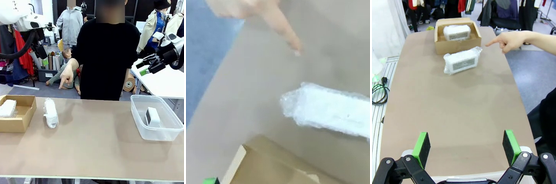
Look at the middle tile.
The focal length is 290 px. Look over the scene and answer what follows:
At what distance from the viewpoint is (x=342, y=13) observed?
1.561ft

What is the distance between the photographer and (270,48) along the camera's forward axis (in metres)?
0.505

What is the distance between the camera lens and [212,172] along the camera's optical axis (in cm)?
53.7

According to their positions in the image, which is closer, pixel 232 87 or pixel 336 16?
pixel 336 16

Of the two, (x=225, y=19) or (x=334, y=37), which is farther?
(x=225, y=19)

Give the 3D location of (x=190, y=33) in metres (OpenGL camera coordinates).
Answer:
(-0.503, 0.335, -1.564)

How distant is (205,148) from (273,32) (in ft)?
0.836

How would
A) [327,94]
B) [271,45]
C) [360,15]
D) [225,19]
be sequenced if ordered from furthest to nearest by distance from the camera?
[225,19] > [271,45] > [360,15] > [327,94]

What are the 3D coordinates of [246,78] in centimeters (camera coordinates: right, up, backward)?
(-5.6, 2.5, -51.7)

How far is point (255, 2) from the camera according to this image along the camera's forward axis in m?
0.281

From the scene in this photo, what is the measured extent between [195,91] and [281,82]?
1.150 meters

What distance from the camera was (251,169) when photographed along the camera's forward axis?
51.4cm

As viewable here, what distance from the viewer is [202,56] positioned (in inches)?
60.80

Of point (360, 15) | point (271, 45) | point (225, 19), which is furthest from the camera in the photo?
point (225, 19)

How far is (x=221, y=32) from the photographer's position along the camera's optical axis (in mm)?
1519

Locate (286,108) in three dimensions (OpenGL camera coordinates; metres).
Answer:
(0.012, -0.023, -0.412)

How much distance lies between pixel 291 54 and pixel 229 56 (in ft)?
0.384

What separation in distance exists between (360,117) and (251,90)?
0.682 ft

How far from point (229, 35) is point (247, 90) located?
1.056 metres

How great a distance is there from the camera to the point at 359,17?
469mm

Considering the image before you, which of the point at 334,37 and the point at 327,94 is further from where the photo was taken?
the point at 334,37

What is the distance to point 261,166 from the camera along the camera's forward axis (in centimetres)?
51.0

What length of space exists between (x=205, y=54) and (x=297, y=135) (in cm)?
116.1
